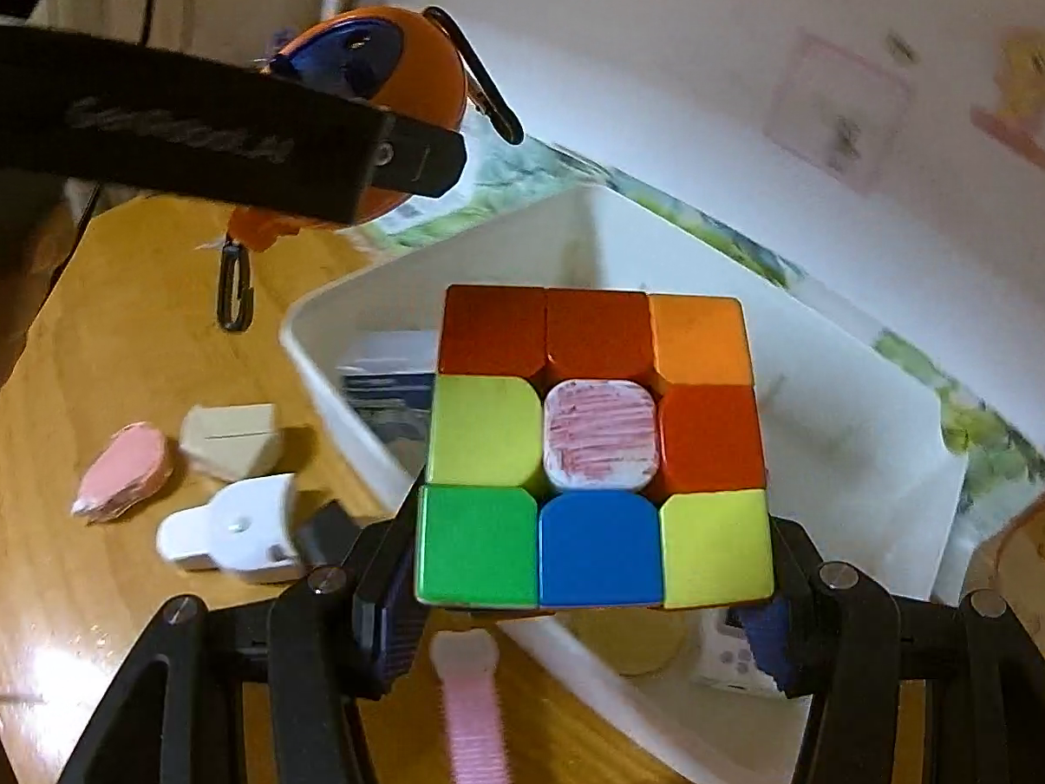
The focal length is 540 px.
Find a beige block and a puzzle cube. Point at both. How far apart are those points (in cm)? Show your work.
Beige block: at (229, 441), depth: about 24.3 cm
Puzzle cube: at (595, 445), depth: about 8.1 cm
Gap across the image: about 20.1 cm
Depth gap = 24.3 - 8.1 = 16.2 cm
Total distance = sqrt(gap across the image^2 + depth gap^2) = sqrt(20.1^2 + 16.2^2) = 25.8 cm
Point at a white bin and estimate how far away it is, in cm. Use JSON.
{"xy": [853, 414], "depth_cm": 30.9}
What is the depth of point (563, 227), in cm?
38.0
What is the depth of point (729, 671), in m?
0.212
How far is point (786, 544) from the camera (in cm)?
8.4
